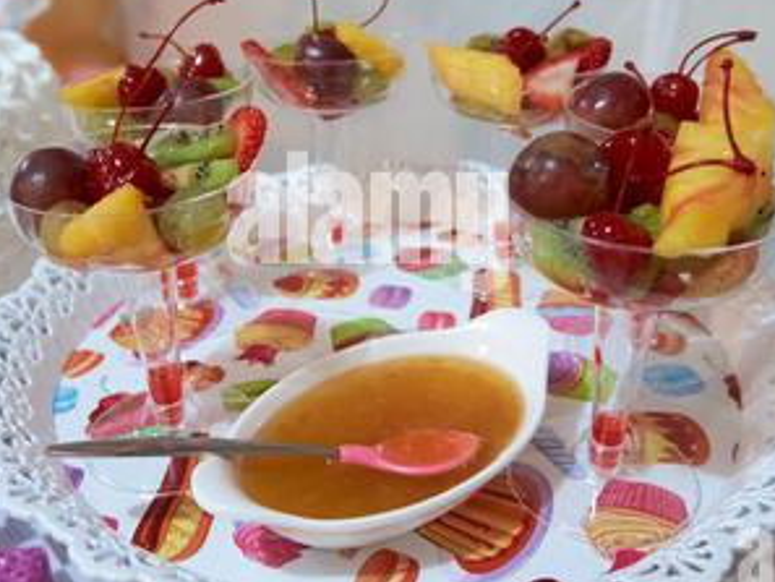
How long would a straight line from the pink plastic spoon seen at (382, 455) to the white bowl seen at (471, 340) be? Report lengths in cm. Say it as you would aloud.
nine centimetres

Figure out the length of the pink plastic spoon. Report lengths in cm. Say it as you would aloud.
sixteen centimetres

